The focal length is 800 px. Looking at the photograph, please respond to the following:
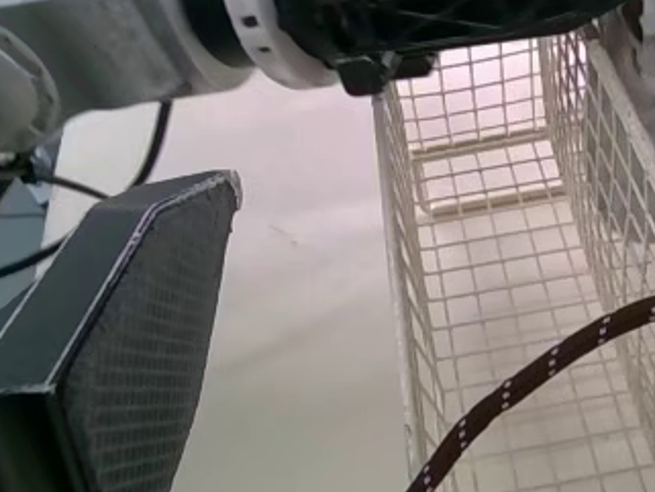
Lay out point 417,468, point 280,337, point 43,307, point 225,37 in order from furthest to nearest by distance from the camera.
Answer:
point 280,337
point 225,37
point 417,468
point 43,307

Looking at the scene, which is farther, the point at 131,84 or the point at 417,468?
the point at 131,84

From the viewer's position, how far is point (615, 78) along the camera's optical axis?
7.39 inches

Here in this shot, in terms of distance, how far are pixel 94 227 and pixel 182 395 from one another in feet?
0.067

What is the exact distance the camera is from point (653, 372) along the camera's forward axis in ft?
0.923

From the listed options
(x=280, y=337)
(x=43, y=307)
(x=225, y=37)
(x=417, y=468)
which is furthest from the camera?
(x=280, y=337)

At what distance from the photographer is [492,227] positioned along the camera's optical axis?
0.358 metres

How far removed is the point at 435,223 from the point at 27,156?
0.173 meters

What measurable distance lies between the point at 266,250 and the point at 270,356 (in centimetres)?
6.1

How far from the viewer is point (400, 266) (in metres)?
0.201

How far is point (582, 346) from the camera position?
14.0cm

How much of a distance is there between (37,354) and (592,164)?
0.224 m

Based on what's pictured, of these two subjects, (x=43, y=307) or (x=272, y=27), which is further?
(x=272, y=27)

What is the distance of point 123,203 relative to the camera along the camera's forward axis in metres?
0.086

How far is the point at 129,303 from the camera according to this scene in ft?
0.242

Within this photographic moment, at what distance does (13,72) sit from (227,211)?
0.177 m

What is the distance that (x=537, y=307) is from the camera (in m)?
0.323

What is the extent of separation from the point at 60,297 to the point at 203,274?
0.95 inches

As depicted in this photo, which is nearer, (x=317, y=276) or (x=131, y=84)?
(x=131, y=84)

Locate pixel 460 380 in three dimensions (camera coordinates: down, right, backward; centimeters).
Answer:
(5.2, 5.1, -31.2)

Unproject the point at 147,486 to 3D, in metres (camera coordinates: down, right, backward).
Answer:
(0.022, -0.016, -0.079)

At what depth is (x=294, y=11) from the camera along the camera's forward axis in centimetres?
21.2

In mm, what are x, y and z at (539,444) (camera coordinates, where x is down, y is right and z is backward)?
(71, 76, -285)
